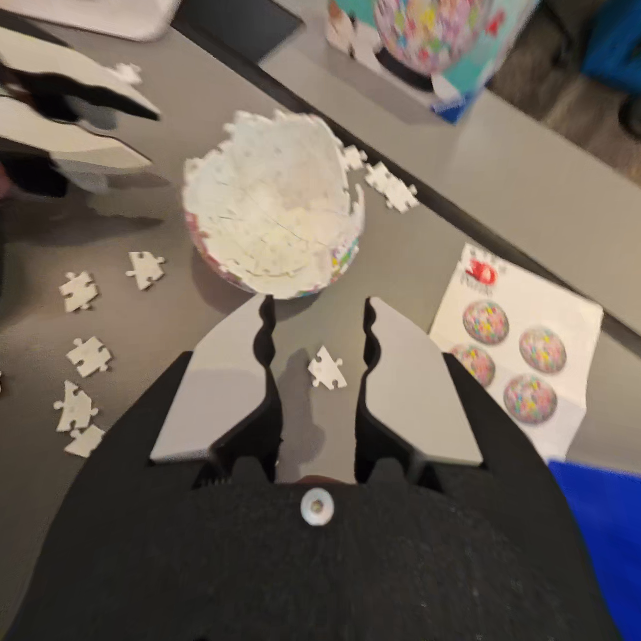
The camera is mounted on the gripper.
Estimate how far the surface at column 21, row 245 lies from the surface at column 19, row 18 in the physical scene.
17.7 cm.

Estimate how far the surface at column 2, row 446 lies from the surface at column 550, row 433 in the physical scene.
46.8 cm.

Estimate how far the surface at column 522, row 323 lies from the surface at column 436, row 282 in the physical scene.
9.2 cm.

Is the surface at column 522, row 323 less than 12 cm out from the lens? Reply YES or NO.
NO.

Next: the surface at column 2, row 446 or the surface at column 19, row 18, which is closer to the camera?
The surface at column 19, row 18.

